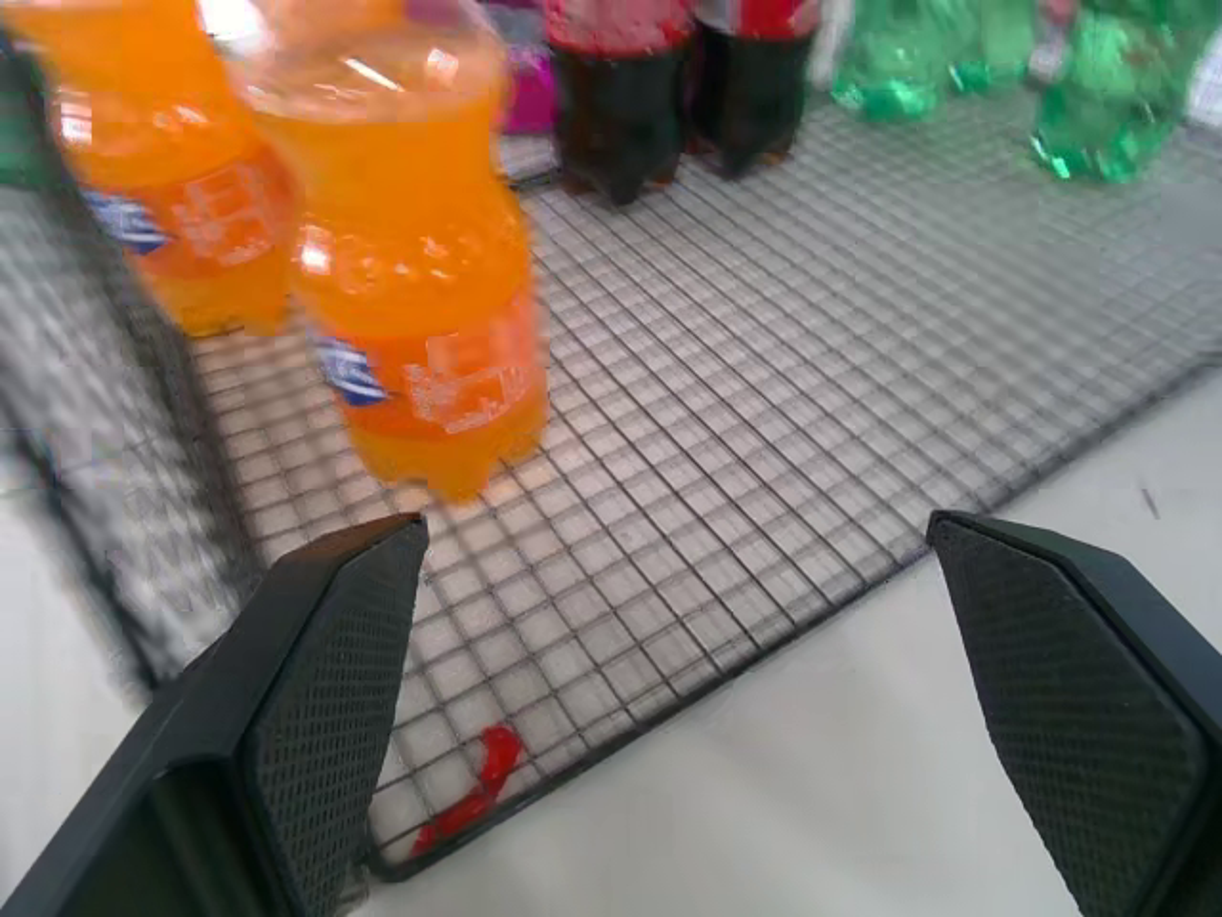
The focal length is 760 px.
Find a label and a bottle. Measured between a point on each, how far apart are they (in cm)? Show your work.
Label: pixel (197, 228), depth ≈ 25.2 cm
Bottle: pixel (379, 115), depth ≈ 15.1 cm
Difference across the image ≈ 9.2 cm
Depth difference = 25.2 - 15.1 = 10.1 cm
Distance = √(difference across the image² + depth difference²) = √(9.2² + 10.1²) = 13.7 cm
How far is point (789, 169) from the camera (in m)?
0.372
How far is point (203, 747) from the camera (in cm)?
5.8
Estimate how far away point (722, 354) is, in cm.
28.0
